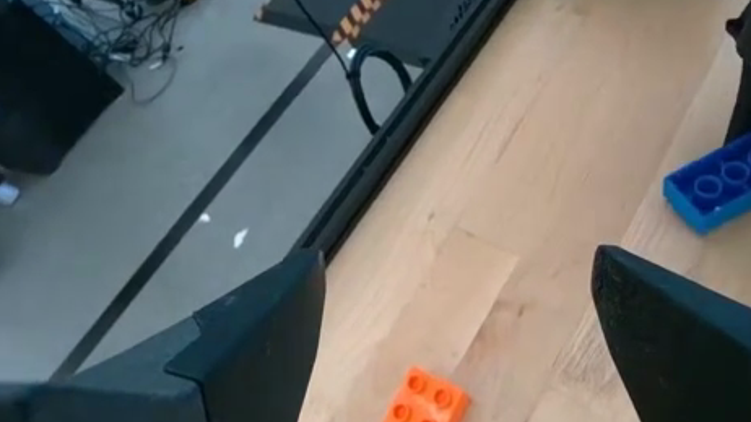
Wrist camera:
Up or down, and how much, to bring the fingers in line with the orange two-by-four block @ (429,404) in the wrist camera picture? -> 14.0 centimeters down.
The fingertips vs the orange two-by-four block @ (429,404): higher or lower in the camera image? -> Higher.
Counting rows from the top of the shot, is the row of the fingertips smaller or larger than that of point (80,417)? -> Smaller.
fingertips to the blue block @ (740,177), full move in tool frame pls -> 16.2 centimeters right / 3.6 centimeters down / 16.8 centimeters forward.
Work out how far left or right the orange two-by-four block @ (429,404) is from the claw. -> 0.4 centimeters left.
